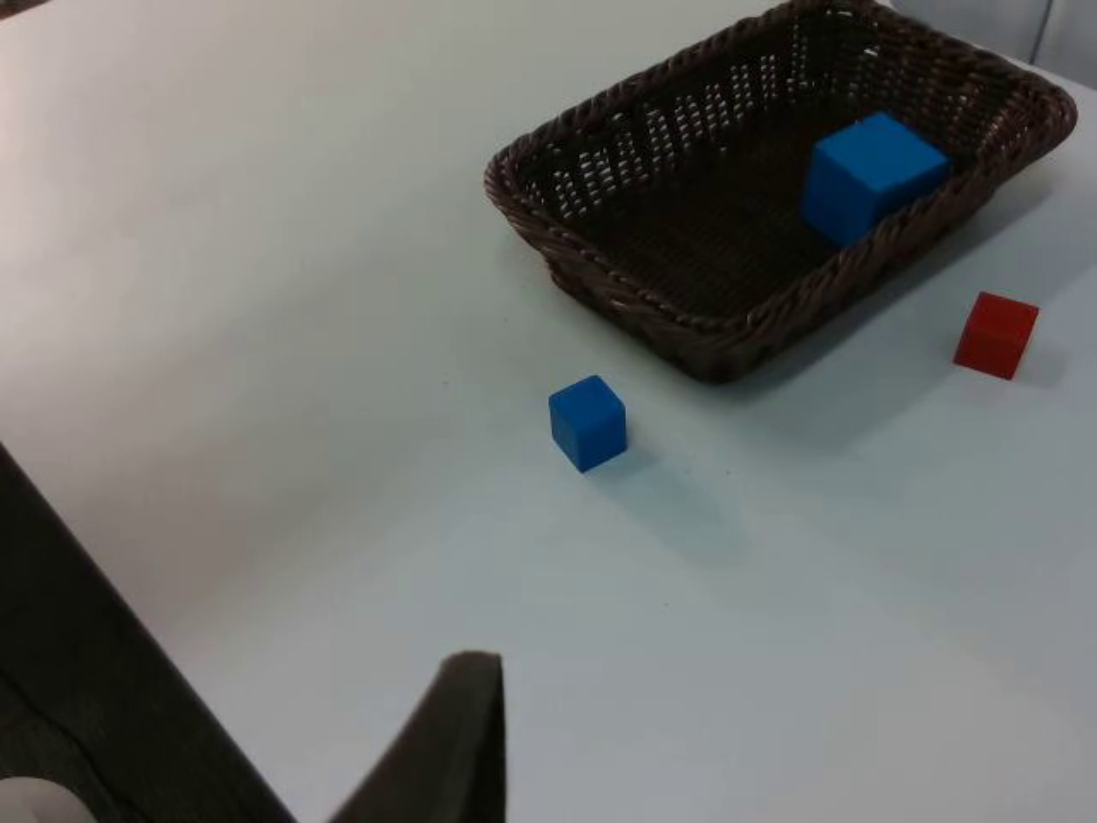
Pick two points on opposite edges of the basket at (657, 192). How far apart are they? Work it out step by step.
True span ≈ 27.8 cm
Edges: (573, 294), (960, 43)
Span in pixels = sqrt((960 - 573)^2 + (294 - 43)^2) = 461 px
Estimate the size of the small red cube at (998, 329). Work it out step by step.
True span ≈ 3.7 cm
Edges: (983, 371), (1009, 300)
Span in pixels = sqrt((1009 - 983)^2 + (371 - 300)^2) = 76 px
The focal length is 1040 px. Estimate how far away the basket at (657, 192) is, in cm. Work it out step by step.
Depth = focal length * true span / span in pixels = 1040 * 27.8 / 461 = 62.7 cm
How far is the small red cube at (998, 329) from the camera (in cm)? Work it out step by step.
Depth = focal length * true span / span in pixels = 1040 * 3.7 / 76 = 50.6 cm
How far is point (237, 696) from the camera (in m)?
0.436
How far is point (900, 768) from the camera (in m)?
0.404
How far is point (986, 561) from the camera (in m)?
0.465
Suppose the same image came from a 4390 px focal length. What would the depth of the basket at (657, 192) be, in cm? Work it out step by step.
Depth = focal length * true span / span in pixels = 4390 * 27.8 / 461 = 264.7 cm
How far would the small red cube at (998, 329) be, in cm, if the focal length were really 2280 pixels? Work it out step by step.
Depth = focal length * true span / span in pixels = 2280 * 3.7 / 76 = 111.0 cm
